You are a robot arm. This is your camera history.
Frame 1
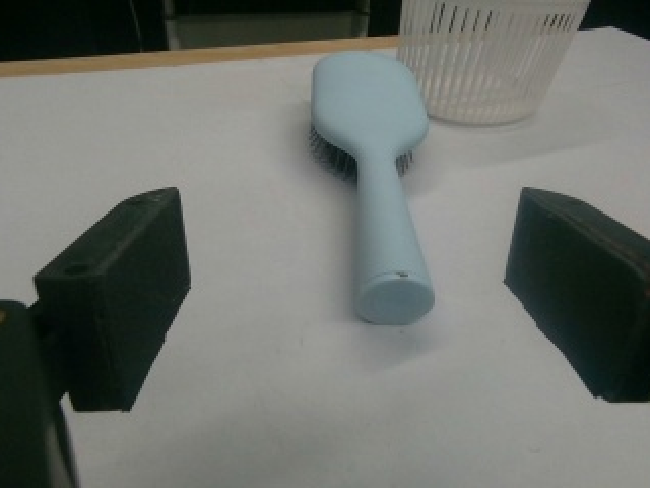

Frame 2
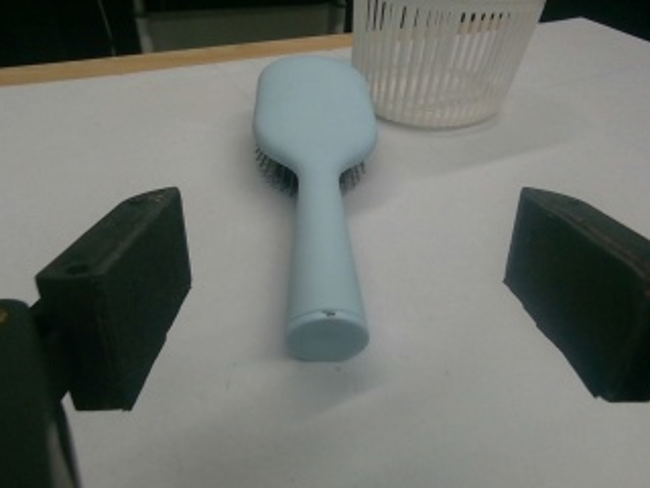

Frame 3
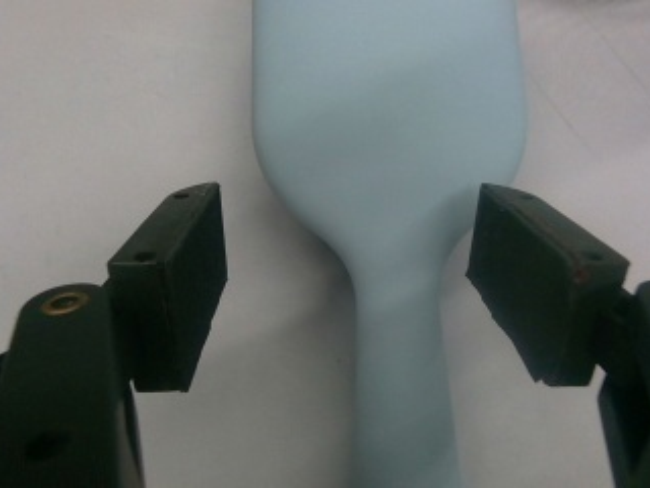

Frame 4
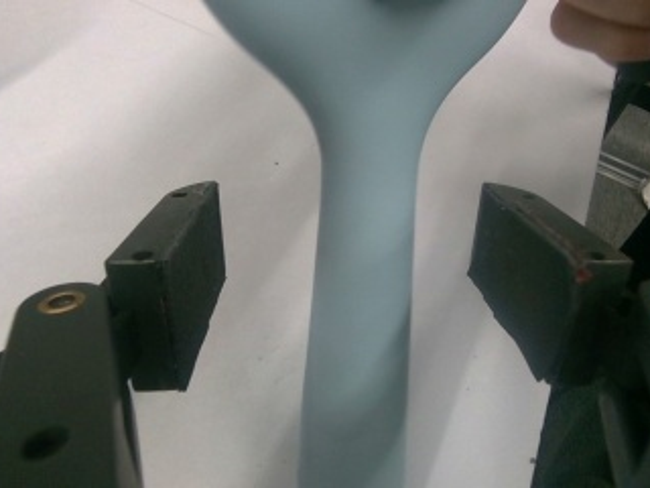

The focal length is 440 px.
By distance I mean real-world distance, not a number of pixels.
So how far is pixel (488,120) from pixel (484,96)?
1.9 cm

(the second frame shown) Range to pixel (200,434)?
14.8 cm

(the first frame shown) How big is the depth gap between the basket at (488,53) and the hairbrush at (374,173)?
7.9 cm

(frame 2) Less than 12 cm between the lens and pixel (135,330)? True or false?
true

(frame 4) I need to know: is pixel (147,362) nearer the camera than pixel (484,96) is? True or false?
true

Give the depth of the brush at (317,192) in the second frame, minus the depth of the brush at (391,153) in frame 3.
10.1 cm

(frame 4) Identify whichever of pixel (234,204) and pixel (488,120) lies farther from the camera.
pixel (488,120)

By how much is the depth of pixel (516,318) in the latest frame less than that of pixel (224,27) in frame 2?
153.8 cm

